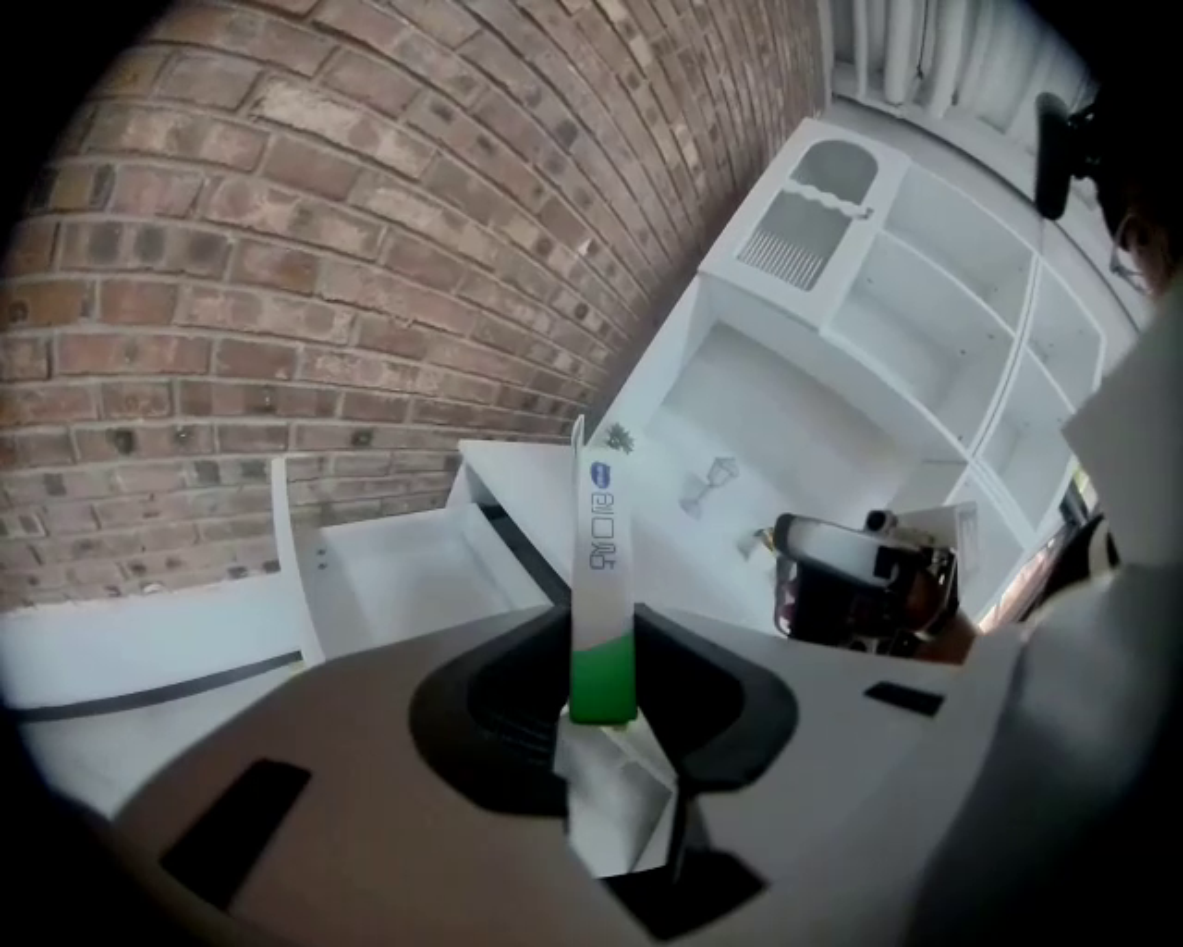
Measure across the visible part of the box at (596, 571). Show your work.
True span ≈ 2.2 cm
Opposite edges: (572, 571), (631, 571)
Apparent span = 631 − 572 = 59 px
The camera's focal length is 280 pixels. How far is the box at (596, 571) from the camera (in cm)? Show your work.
Depth = focal length × true span / apparent span = 280 × 2.2 / 59 = 10.4 cm
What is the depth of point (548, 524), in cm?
37.6
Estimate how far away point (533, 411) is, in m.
0.685
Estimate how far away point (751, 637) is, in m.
0.069
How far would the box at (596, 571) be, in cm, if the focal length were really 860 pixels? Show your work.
Depth = focal length × true span / apparent span = 860 × 2.2 / 59 = 32.1 cm
